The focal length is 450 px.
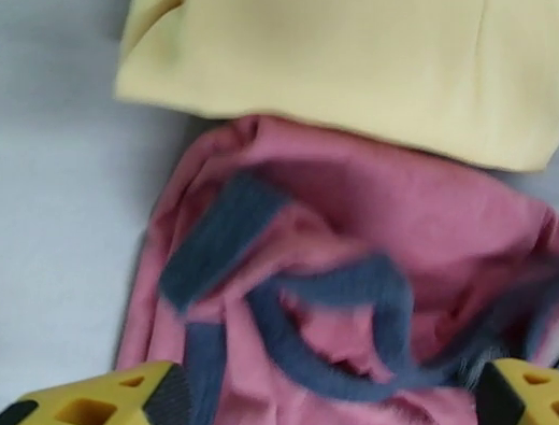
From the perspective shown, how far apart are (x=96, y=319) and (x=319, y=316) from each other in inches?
3.57

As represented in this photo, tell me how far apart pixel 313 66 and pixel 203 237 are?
59 mm

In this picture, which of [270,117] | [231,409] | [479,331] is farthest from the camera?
[479,331]

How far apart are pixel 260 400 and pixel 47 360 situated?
90 mm

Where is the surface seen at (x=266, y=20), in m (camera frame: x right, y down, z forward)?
(-0.004, -0.048, 0.107)

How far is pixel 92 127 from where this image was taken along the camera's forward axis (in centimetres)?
13.3

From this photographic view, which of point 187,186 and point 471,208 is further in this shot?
point 471,208

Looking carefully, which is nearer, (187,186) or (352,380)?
(187,186)

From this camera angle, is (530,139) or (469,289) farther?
(469,289)

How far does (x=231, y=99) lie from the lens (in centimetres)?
11.8

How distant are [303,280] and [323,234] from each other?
16 millimetres

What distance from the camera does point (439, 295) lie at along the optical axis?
0.698ft

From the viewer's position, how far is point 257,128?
0.127 m

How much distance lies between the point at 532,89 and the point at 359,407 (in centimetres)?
18.4

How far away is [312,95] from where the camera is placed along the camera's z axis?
0.125m

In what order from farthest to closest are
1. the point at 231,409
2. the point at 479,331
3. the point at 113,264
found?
the point at 479,331 → the point at 231,409 → the point at 113,264

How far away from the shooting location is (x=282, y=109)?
4.95 inches

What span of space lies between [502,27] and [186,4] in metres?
0.134

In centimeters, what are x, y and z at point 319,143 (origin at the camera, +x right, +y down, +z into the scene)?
(1.2, -2.1, 13.7)

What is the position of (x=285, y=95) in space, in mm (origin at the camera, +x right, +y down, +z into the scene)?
(1, -32, 121)

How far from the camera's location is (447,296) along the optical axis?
0.706ft

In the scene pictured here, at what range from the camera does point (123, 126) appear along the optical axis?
0.137 meters

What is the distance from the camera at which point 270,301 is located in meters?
0.168
